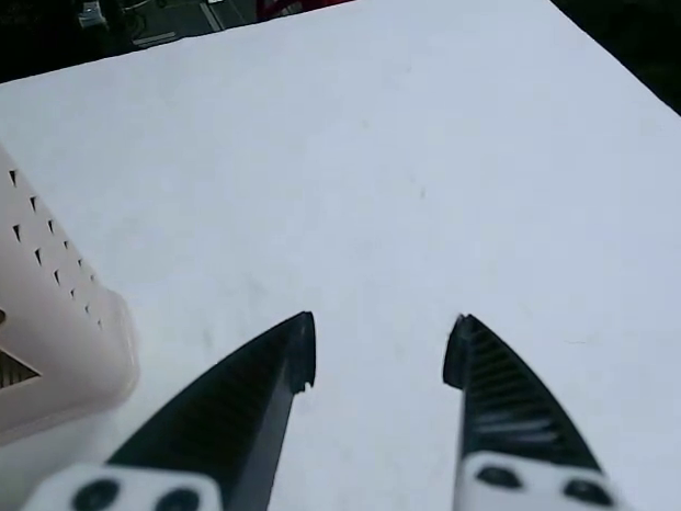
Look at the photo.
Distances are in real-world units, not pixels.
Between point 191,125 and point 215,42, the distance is 9.5 cm.
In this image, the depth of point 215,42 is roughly 42.2 cm.
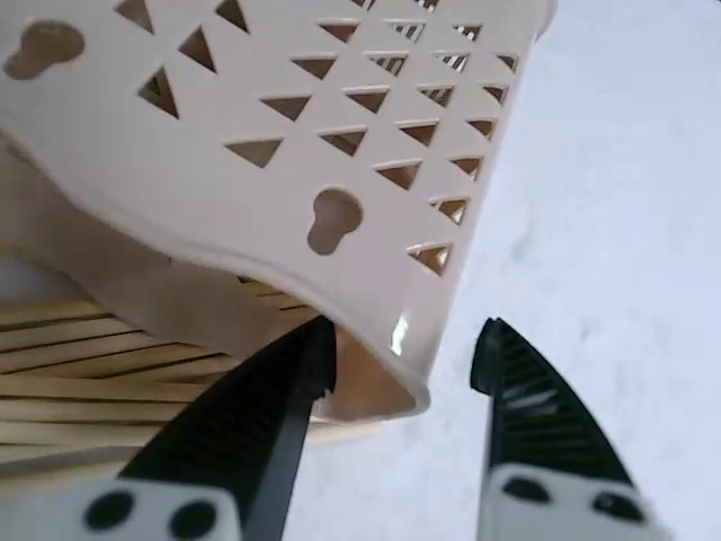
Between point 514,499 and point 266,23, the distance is 11.1 cm.
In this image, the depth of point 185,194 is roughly 9.6 cm.
